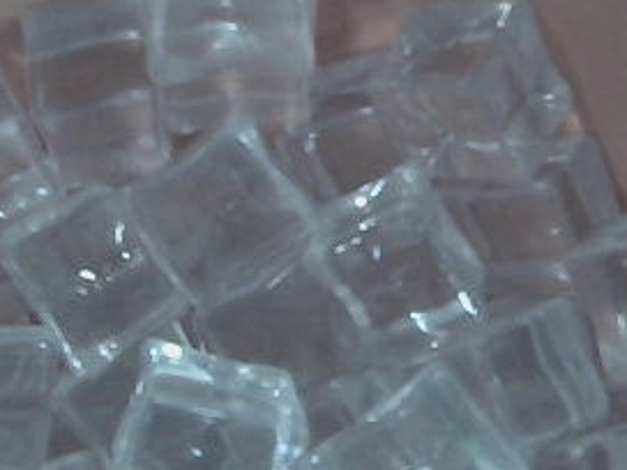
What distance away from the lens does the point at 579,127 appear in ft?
0.554

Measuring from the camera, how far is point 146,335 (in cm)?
16.3

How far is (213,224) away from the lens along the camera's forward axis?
0.543ft

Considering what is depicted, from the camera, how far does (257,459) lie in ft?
0.521

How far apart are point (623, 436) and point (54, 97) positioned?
0.101 m

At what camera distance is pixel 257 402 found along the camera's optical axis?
0.530 feet

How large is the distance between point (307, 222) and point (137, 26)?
4.0cm

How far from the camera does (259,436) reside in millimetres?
159

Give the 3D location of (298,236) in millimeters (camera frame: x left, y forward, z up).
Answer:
(2, 167, 0)

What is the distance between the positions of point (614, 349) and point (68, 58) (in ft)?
0.310

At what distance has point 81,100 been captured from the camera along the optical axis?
0.165 meters

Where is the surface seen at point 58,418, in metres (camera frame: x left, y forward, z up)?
(0.038, 0.160, -0.027)

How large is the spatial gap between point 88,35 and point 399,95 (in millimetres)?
49

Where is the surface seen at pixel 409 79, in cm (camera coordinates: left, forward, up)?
(-1.5, 16.5, 2.4)

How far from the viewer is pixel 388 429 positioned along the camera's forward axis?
15.6 cm

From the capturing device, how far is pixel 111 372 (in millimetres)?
162

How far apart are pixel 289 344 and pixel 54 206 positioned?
42 mm
